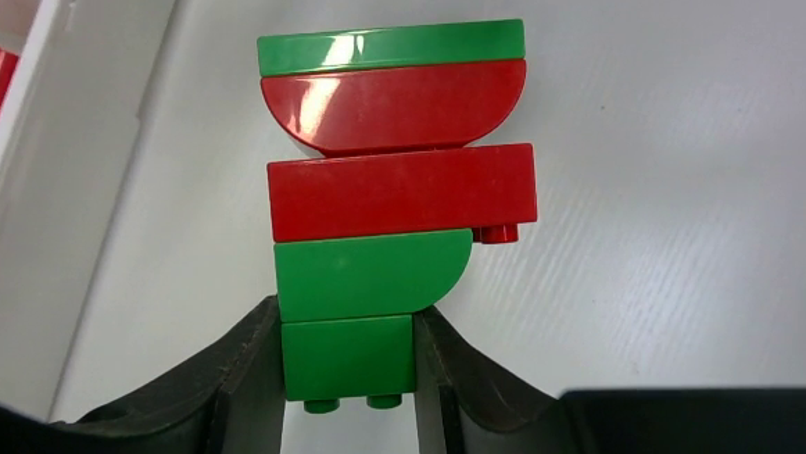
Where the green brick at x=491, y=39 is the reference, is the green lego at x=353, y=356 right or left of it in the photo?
left

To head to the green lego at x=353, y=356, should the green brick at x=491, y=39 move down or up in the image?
down

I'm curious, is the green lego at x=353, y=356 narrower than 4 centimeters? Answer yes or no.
yes

